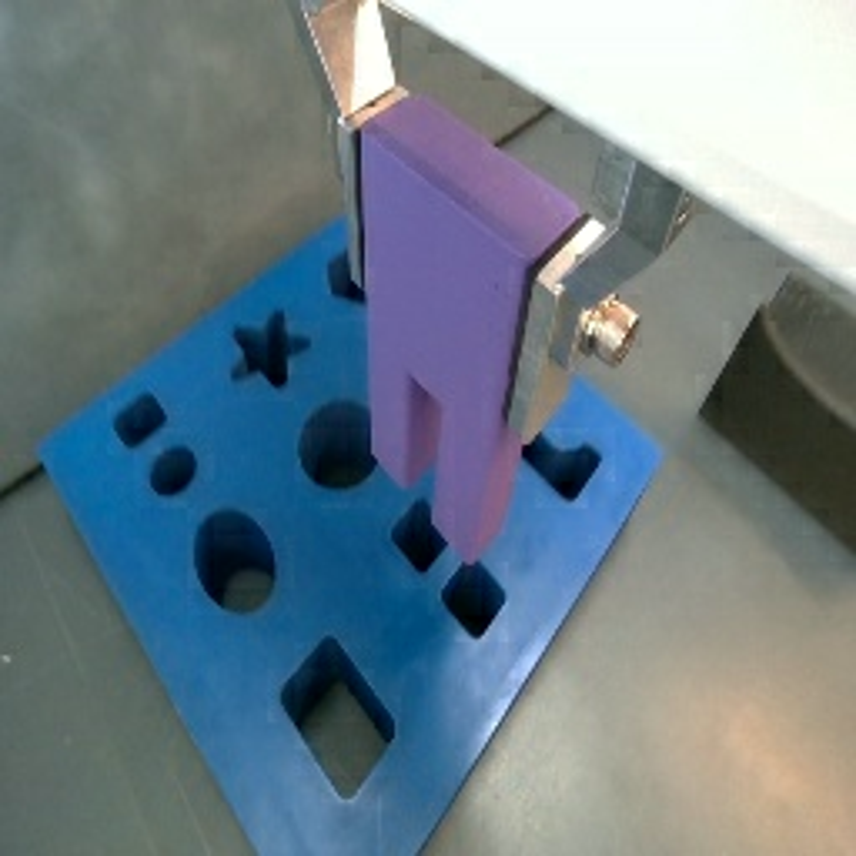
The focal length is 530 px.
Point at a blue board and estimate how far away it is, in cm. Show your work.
Position in the image: (235, 463)
Edge pixels: (90, 404), (524, 682)
Apparent size = √((524 - 90)² + (682 - 404)²) = 515 px
Actual size ≈ 24.0 cm
Depth = focal length × actual size / apparent size = 530 × 24.0 / 515 = 24.7 cm
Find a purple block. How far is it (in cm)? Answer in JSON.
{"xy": [456, 229], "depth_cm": 12.0}
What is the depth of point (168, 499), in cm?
24.9
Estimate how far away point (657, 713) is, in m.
0.260
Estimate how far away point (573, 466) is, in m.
0.283
